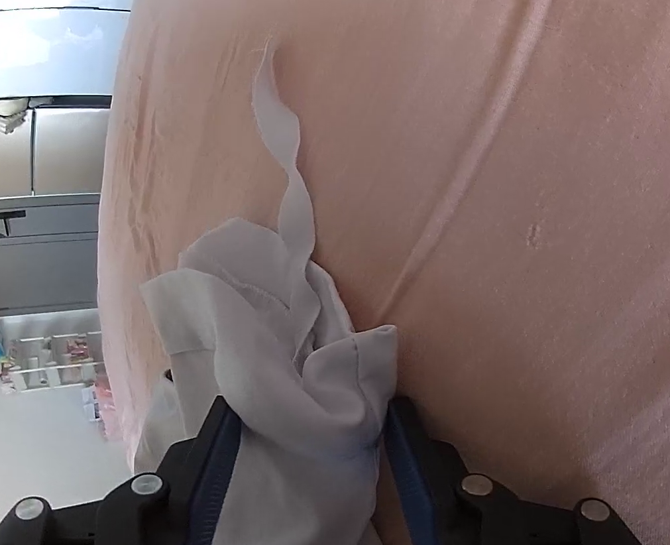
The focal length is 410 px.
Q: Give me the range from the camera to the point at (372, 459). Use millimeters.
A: ~122 millimetres
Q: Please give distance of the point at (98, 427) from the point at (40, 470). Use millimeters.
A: ~458 millimetres
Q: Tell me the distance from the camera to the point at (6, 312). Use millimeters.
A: ~2224 millimetres
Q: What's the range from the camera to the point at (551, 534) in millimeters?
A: ~63 millimetres
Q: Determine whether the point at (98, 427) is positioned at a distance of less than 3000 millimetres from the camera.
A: yep
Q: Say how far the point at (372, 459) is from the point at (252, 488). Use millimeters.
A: ~39 millimetres
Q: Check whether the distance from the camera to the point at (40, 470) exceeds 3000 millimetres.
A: nope
